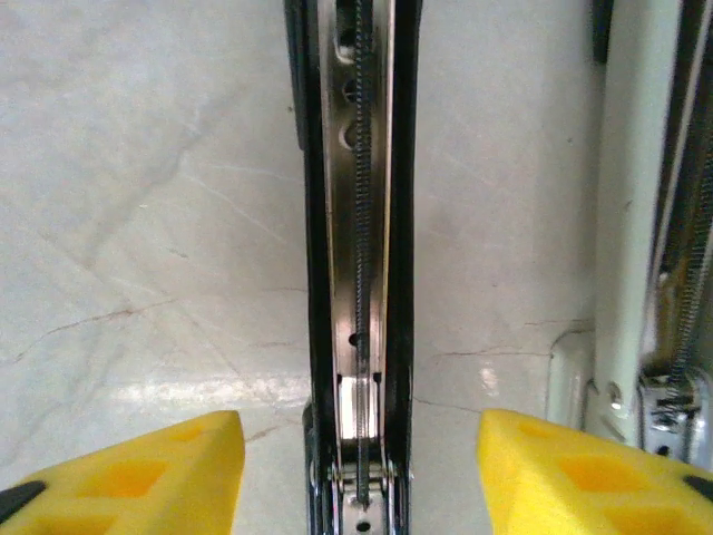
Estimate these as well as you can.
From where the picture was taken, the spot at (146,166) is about 0.11 m away.
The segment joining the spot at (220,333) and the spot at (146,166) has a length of 0.05 m.
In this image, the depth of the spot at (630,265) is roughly 0.10 m.
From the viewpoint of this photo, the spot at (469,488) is 0.14 m away.
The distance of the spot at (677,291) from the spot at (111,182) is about 0.14 m.
